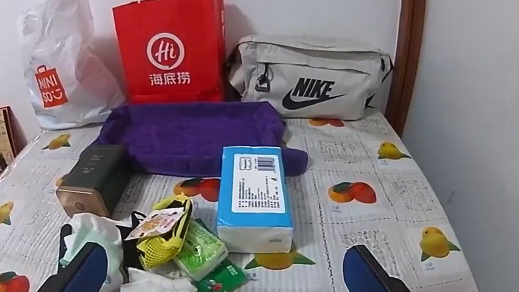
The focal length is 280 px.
Which is larger in real life: the blue tissue pack or the white pouch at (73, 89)?
Answer:
white pouch
The blue tissue pack stays where it is. Does the purple cloth at (172, 139) need to be moved left or right to reach it?
Answer:
right
Left or right: which way does the purple cloth at (172, 139) travel to reach the white pouch in this shot?
Answer:
left
When the blue tissue pack is the comparison point, does the purple cloth at (172, 139) sit closer to the camera or farther from it?
Answer:
farther
Would carrying the white pouch to the blue tissue pack move it farther from the camera or closer to the camera?
Answer:
closer
vertically in the picture, does the white pouch go down or up to reach the purple cloth at (172, 139)?
Answer:
down
To get the purple cloth at (172, 139) to the blue tissue pack, which way does it have to go in the frame: down or up?
Answer:
down
